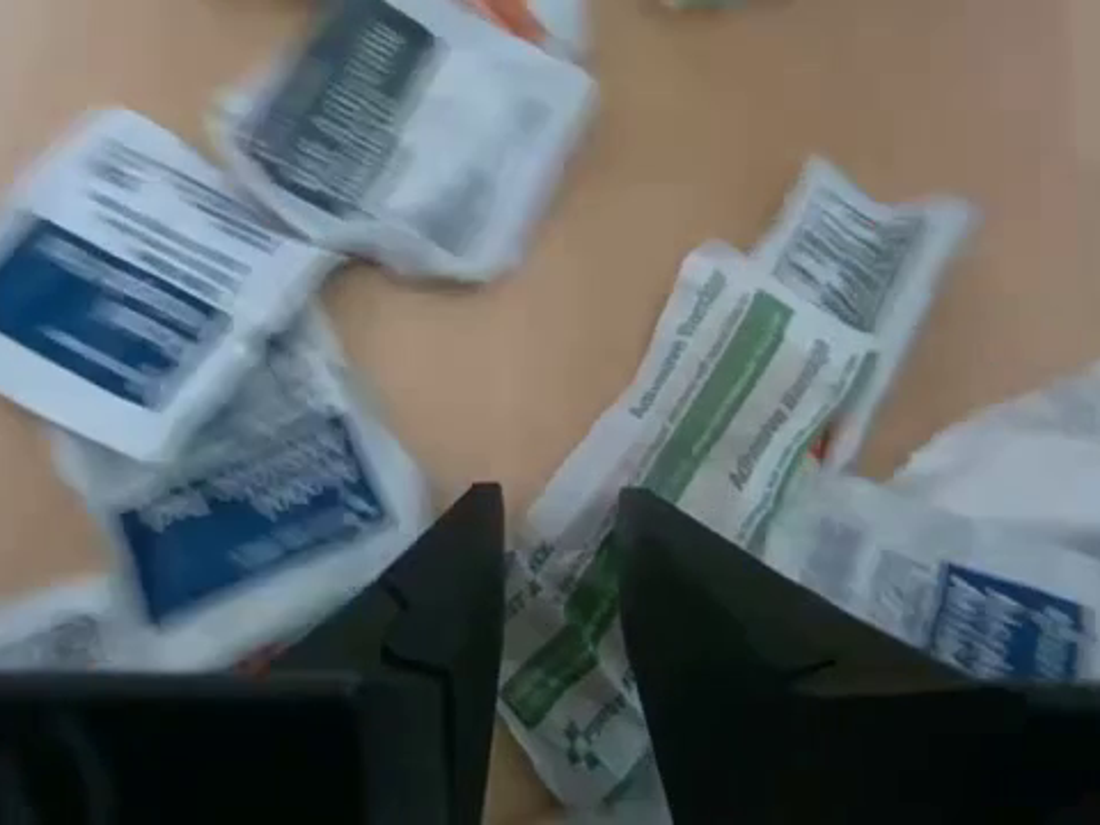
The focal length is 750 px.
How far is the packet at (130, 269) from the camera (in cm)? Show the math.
Physical span ≈ 4.7 cm
Endpoints: (26, 407), (210, 166)
Span in pixels = √((210 - 26)² + (407 - 166)²) = 303 px
Distance = focal length × physical span / span in pixels = 750 × 4.7 / 303 = 11.6 cm
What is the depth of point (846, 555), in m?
0.109
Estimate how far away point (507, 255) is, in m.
0.122
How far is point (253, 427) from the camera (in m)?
0.109
